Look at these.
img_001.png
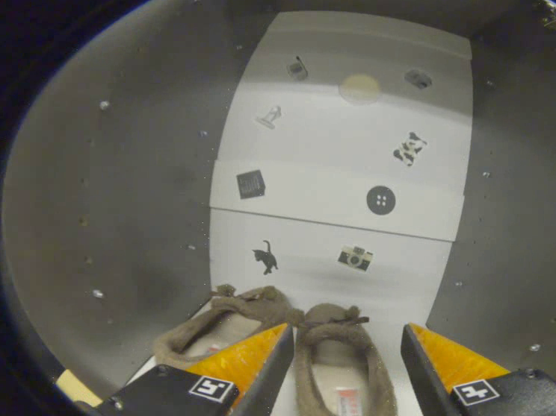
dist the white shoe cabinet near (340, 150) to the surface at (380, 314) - 270 mm
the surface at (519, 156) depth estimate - 149 mm
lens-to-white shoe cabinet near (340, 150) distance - 298 mm
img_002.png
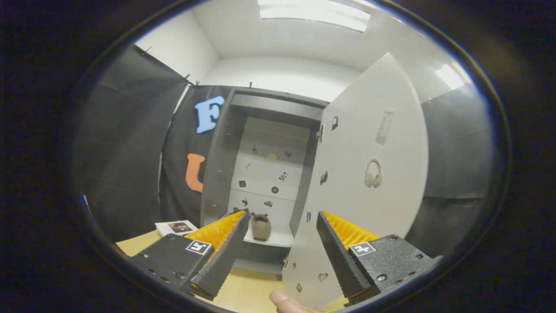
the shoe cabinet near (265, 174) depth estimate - 716 mm
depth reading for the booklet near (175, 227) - 608 mm
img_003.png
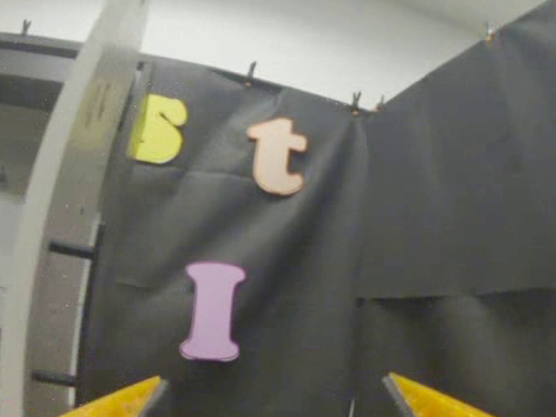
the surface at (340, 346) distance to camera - 1263 mm
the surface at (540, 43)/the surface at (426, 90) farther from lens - the surface at (426, 90)
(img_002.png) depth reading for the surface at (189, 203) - 911 mm
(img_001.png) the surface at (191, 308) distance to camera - 300 mm
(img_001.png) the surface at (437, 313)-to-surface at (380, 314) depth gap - 42 mm
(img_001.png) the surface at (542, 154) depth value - 114 mm
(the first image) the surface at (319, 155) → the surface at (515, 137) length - 238 mm
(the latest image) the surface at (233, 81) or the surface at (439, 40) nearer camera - the surface at (233, 81)
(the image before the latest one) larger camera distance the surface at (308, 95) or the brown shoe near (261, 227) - the surface at (308, 95)
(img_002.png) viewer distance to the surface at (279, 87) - 1387 mm
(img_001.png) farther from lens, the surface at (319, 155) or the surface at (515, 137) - the surface at (319, 155)
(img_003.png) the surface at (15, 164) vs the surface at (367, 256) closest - the surface at (15, 164)
